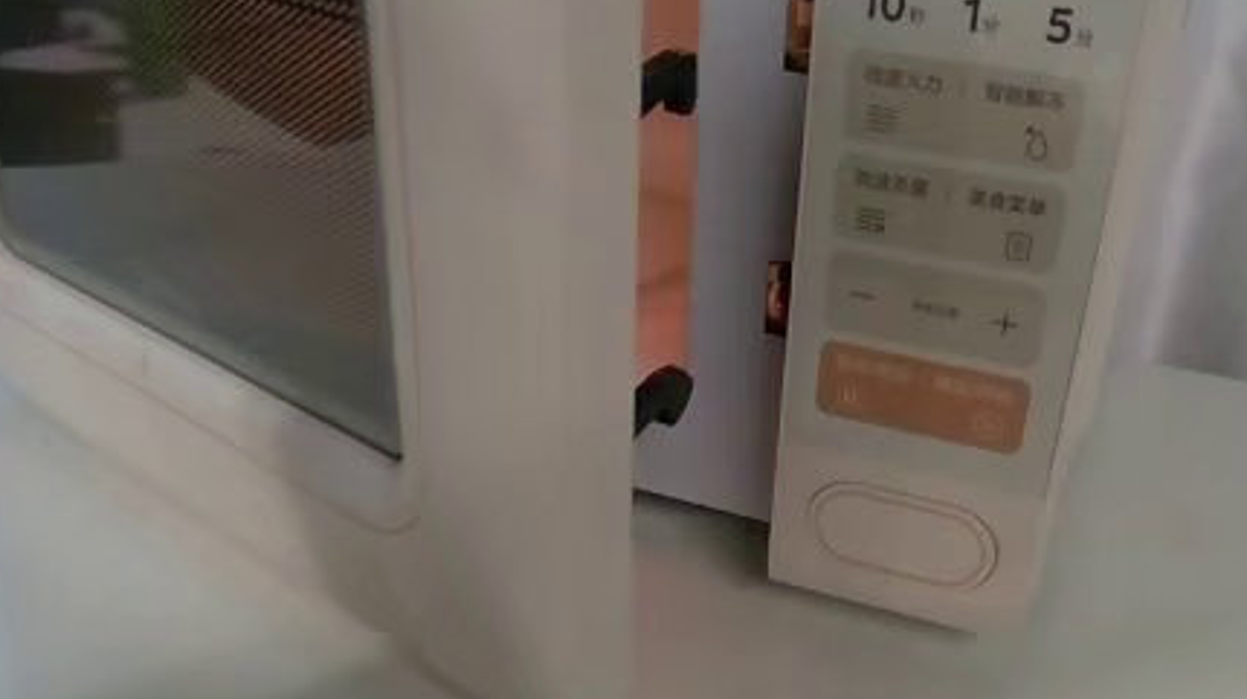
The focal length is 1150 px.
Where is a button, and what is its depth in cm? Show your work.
Pixel: (880, 529)
Endpoints: (814, 514), (995, 557)
Size in pixels = √((995 − 814)² + (557 − 514)²) = 186 px
Real size ≈ 5.5 cm
Distance = focal length × real size ÷ size in pixels = 1150 × 5.5 ÷ 186 = 34.0 cm
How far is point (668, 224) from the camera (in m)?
0.325
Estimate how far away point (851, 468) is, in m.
0.334
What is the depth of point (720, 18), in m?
0.290
